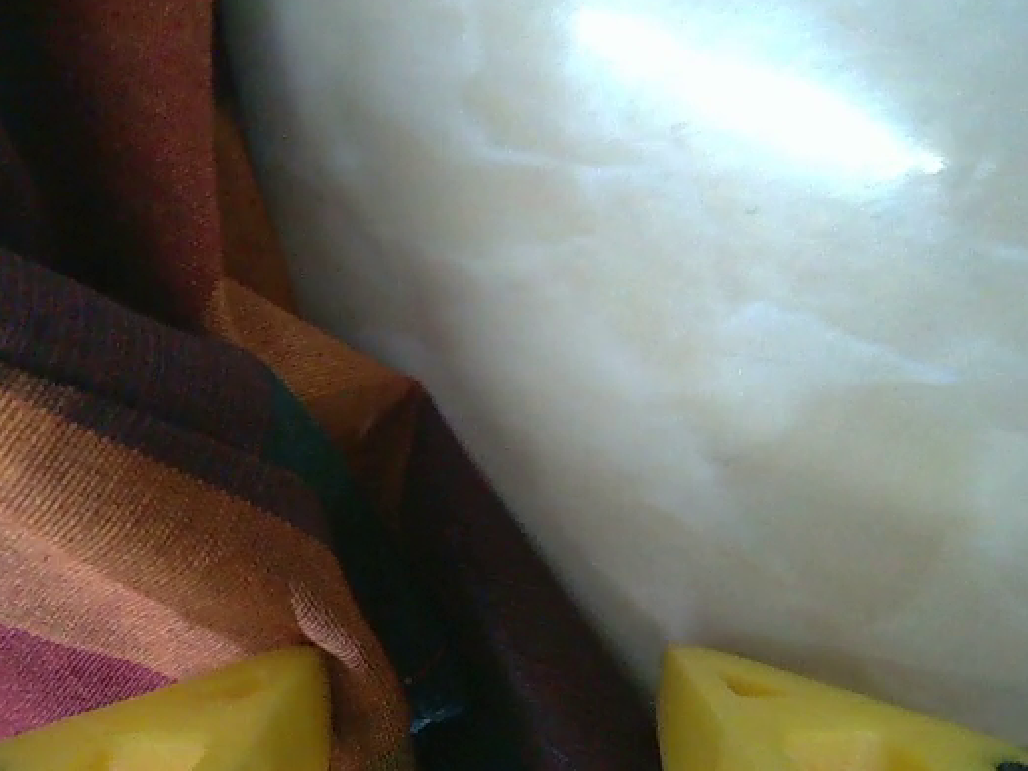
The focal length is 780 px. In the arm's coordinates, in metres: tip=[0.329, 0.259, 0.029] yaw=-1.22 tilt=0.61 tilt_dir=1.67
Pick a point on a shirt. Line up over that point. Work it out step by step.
Shirt: at (153, 484)
Where the gripper would land: (511, 669)
Error right in the picture: about -0.024 m
Error up in the picture: about 0.029 m
Picture right, in the arm's axes = (cos(yaw), sin(yaw)) = (cos(-1.22), sin(-1.22)) = (0.344, -0.939)
Picture up, in the arm's axes = (-sin(yaw), cos(yaw)) = (0.939, 0.344)
Move = error right * picture right + error up * picture up = -0.024 * (0.344, -0.939) + 0.029 * (0.939, 0.344) = (0.019, 0.033) m
Goal = tip + move = (0.329, 0.259) + (0.019, 0.033) = (0.348, 0.292) m
Length of the move = sqrt(0.019^2 + 0.033^2) = 0.038 m
Lined up before moving (within 0.02 m)? 0.038 >= 0.02, so no
